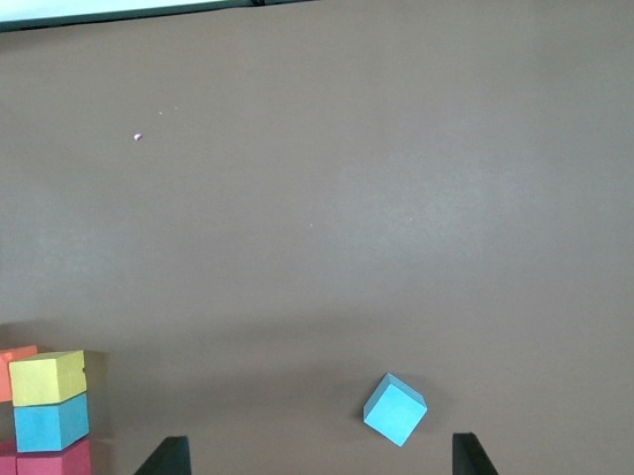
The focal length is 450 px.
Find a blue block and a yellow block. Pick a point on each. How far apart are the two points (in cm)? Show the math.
Blue block: pixel (394, 411), depth ≈ 56.4 cm
Yellow block: pixel (46, 378), depth ≈ 56.9 cm
Difference in the image plane ≈ 44.9 cm
Depth difference = 56.9 − 56.4 = 0.5 cm
Distance = √(difference in the image plane² + depth difference²) = √(44.9² + 0.5²) = 44.9 cm
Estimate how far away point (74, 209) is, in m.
0.62
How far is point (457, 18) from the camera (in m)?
0.60
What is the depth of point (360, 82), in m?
0.60
